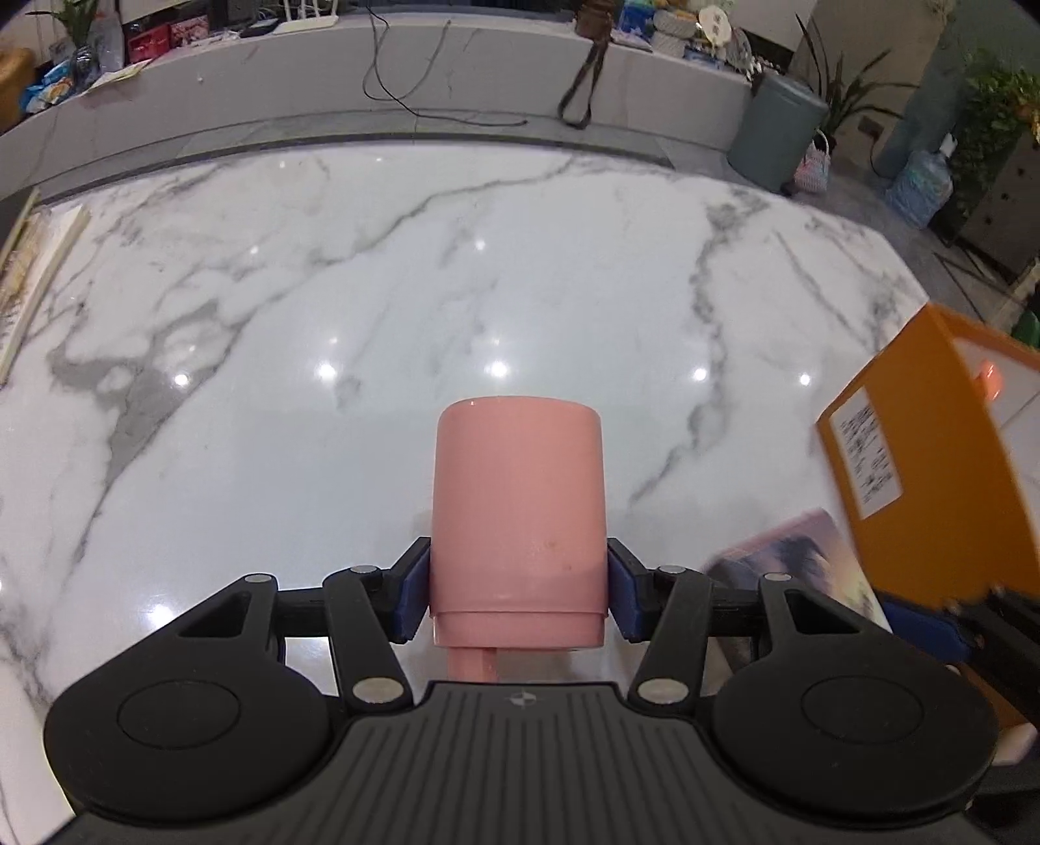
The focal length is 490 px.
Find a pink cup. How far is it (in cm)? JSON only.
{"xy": [519, 507], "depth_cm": 12.0}
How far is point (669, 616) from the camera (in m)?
0.082
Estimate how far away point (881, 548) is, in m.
0.208
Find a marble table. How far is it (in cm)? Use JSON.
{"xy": [390, 273], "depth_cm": 27.9}
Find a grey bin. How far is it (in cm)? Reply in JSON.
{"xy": [774, 137], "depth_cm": 122.3}
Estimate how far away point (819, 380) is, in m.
0.296
